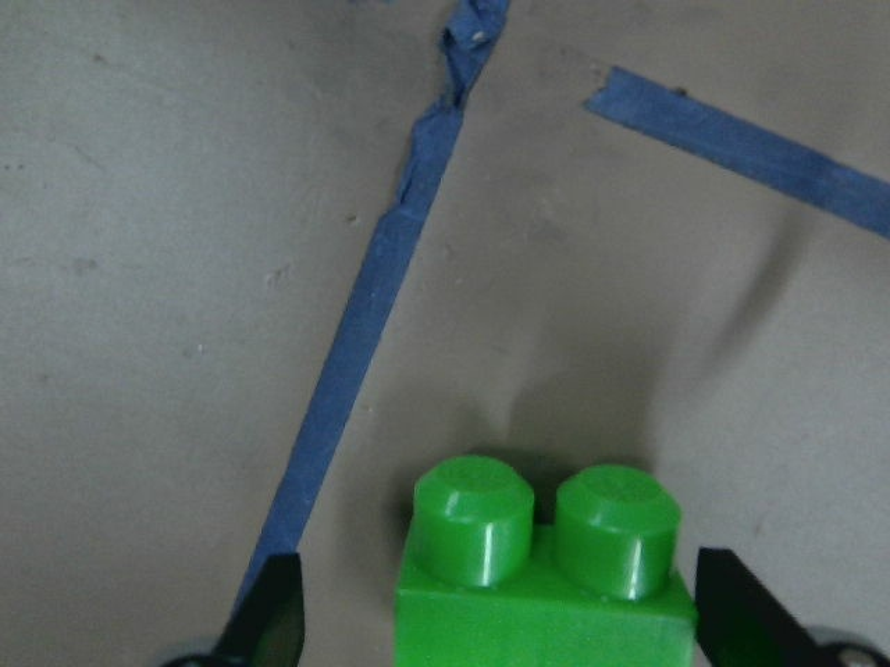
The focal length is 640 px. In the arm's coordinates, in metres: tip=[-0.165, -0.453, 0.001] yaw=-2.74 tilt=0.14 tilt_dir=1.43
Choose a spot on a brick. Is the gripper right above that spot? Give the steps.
Brick: pixel (545, 571)
Going straight down, the gripper lands at: (497, 570)
Offset right in the image ≈ 0.011 m
Offset up in the image ≈ 0.011 m
Image right, in the arm's axes = (cos(yaw), sin(yaw)) = (cos(-2.74), sin(-2.74)) = (-0.920, -0.391)
Image up, in the arm's axes = (-sin(yaw), cos(yaw)) = (0.391, -0.920)
Move = offset right × image right + offset up × image up = 0.011 × (-0.920, -0.391) + 0.011 × (0.391, -0.920) = (-0.006, -0.014) m
Goal = tip + move = (-0.165, -0.453) + (-0.006, -0.014) = (-0.171, -0.467) m
Length of the move = √((-0.006)² + (-0.014)²) = 0.015 m
Lined up (within 0.02 m)? 0.015 < 0.02, so yes
